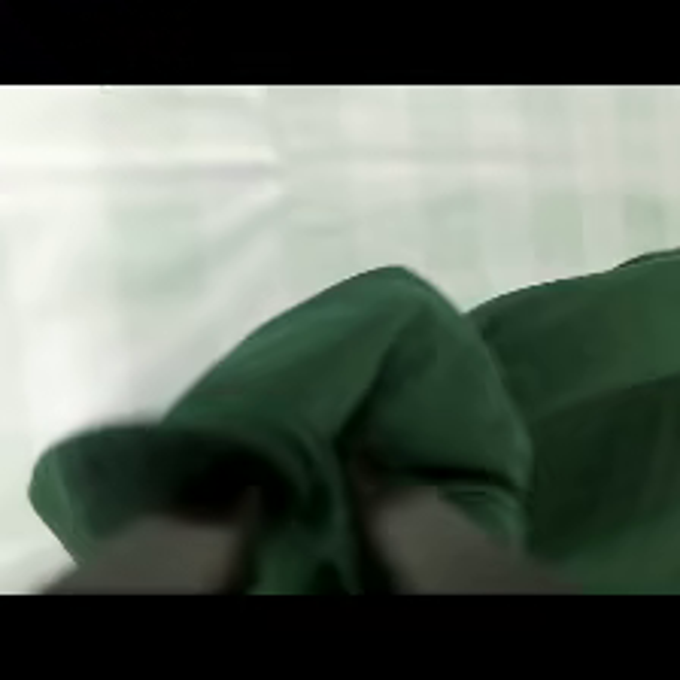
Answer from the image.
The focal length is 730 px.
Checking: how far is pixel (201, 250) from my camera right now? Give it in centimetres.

31.2 cm

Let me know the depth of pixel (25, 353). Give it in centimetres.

27.6 cm

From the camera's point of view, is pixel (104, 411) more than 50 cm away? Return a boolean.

False

